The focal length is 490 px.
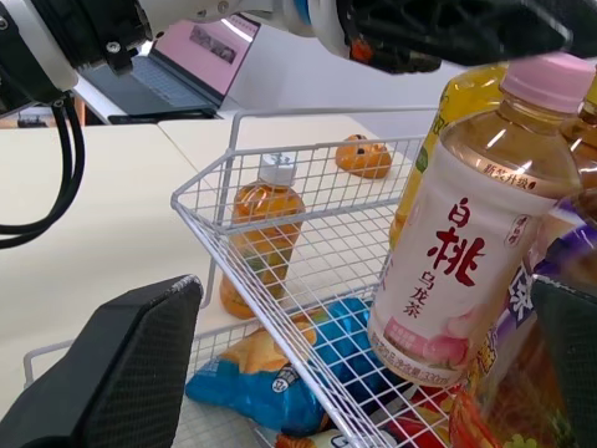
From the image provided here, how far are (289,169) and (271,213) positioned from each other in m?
0.04

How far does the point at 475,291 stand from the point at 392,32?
0.11 meters

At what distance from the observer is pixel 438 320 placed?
0.21m

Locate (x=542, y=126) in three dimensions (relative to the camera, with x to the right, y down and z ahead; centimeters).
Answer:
(9.0, -3.6, 17.4)

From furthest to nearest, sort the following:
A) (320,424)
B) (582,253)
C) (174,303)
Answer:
(320,424) > (582,253) > (174,303)

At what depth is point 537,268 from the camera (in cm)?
15.9

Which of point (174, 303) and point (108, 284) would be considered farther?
point (108, 284)

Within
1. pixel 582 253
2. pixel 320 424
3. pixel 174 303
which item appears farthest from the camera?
pixel 320 424

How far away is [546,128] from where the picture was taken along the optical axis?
17.5cm

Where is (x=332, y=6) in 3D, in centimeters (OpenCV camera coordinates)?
(1.4, -8.7, 19.8)

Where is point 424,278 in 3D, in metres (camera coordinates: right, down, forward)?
(0.054, 0.023, 0.204)

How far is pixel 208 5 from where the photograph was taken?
0.23m

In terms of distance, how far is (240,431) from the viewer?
34.7cm

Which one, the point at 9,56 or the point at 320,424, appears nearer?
the point at 9,56

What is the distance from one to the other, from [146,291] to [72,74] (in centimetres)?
17.0

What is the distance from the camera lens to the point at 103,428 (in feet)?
0.20

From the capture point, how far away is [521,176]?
0.561 feet

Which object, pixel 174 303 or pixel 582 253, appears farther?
pixel 582 253

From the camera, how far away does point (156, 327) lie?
7.7 cm

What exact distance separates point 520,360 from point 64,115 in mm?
229

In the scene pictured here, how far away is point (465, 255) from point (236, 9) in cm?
16.1

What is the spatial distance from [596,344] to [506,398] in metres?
0.11

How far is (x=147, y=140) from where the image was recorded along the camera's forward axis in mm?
686
